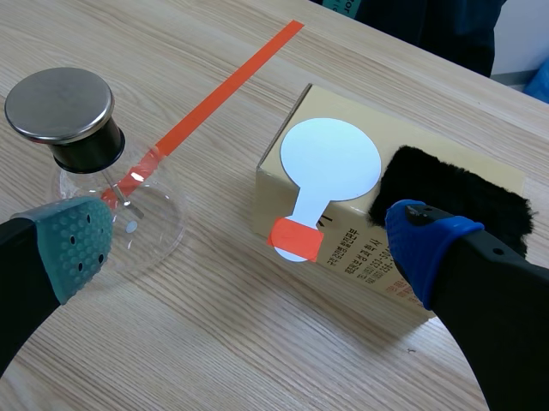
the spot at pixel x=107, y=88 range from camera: 18.3 cm
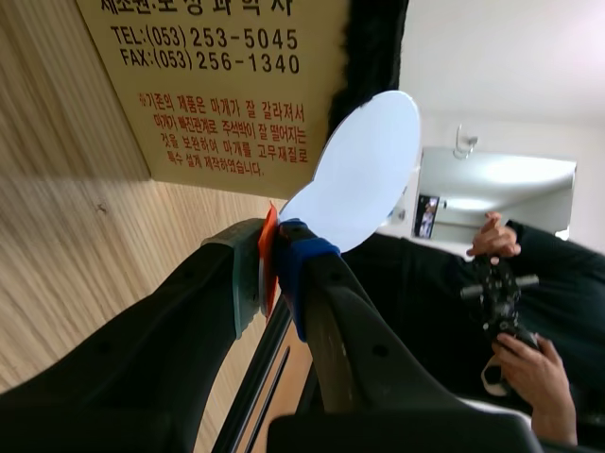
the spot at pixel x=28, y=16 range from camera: 12.1 cm
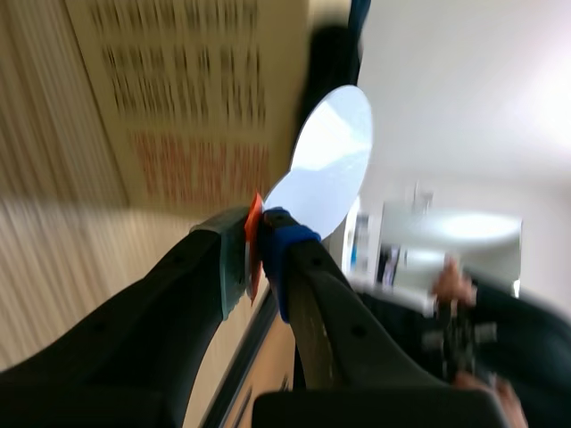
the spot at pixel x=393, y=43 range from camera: 137.2 cm
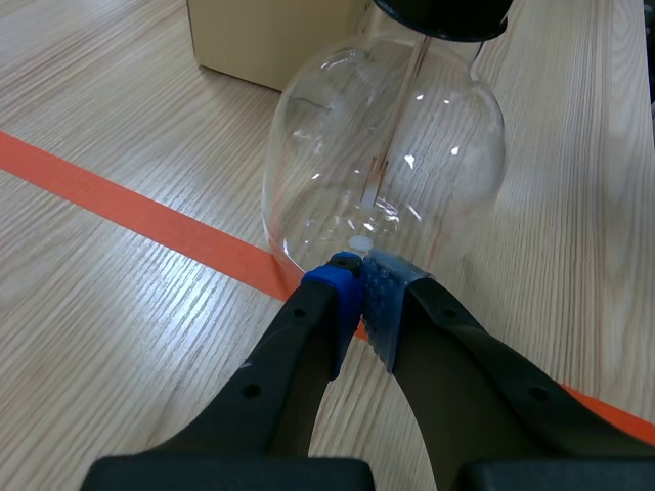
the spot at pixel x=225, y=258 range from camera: 18.9 cm
